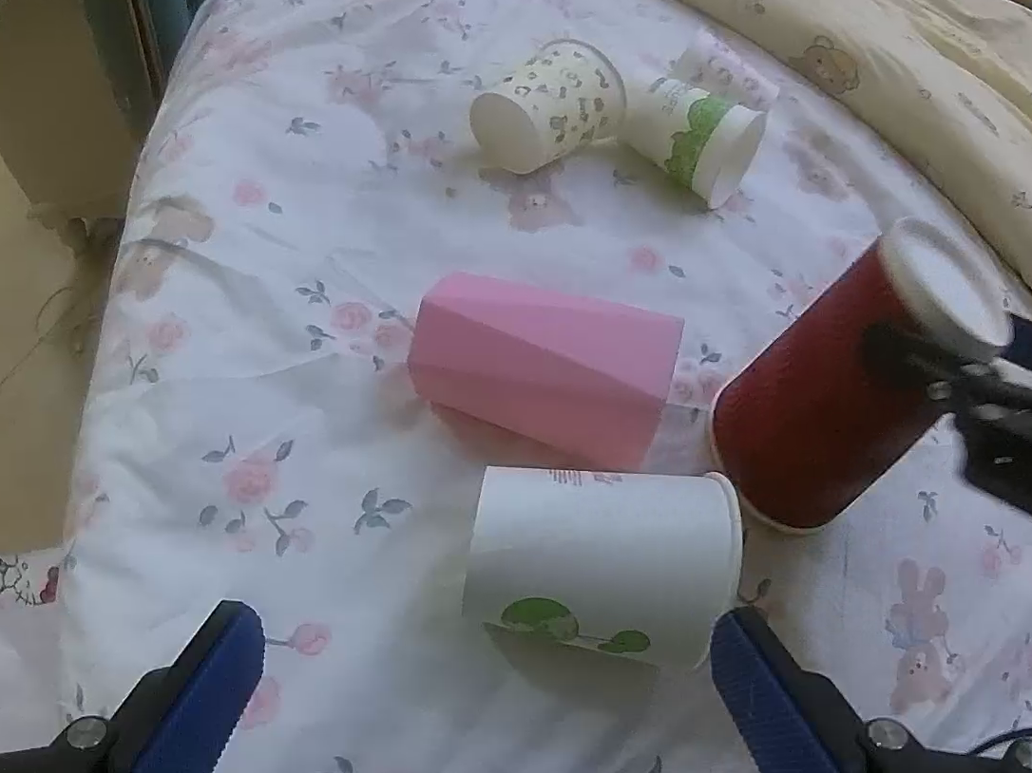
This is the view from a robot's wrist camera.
<question>What's the distance to the inverted red cup at (829,409) from the camera position (inches)?</question>
<answer>7.3</answer>
<question>Would you mind estimating how wide the white paper cup at (601,576) is (inches)?</question>
<answer>2.3</answer>
<question>How much distance lies between the floral bedsheet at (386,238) and the inverted red cup at (829,409), point to point (inches)?</question>
<answer>8.6</answer>
<question>Quick one: depth of the white paper cup at (601,576) (inches)?</question>
<answer>6.7</answer>
